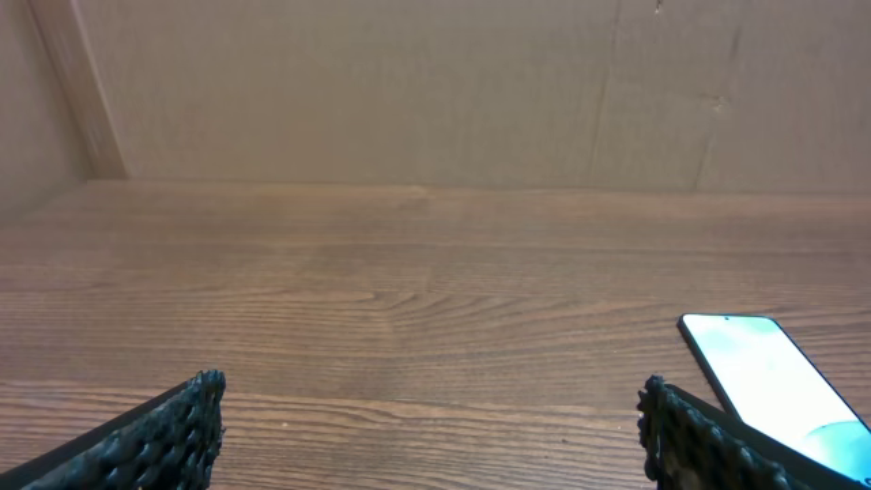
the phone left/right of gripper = Right.
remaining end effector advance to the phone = 15.4 cm.
